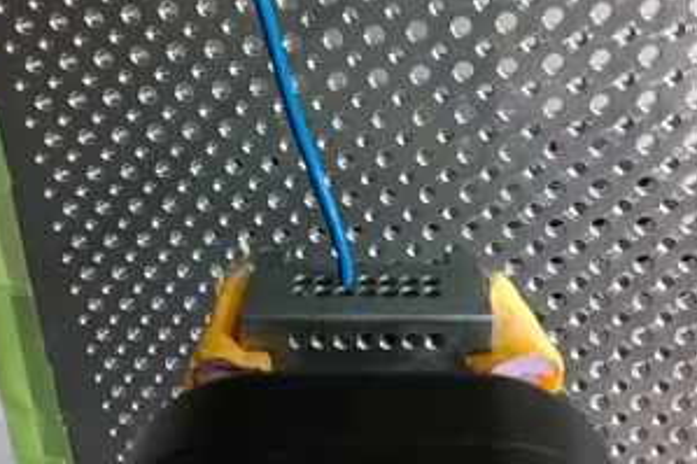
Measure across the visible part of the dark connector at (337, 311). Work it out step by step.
True size: about 4.1 cm
Edges: (241, 310), (493, 313)
Size in the image = sqrt((493 - 241)^2 + (313 - 310)^2) = 252 px
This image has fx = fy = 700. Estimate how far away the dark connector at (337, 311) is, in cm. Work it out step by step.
Distance = focal length * true size / size in the image = 700 * 4.1 / 252 = 11.4 cm
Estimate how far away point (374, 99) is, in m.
0.34
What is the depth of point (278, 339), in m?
0.11
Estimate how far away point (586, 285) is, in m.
0.35
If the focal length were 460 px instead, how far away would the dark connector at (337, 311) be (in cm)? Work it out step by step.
Distance = focal length * true size / size in the image = 460 * 4.1 / 252 = 7.5 cm
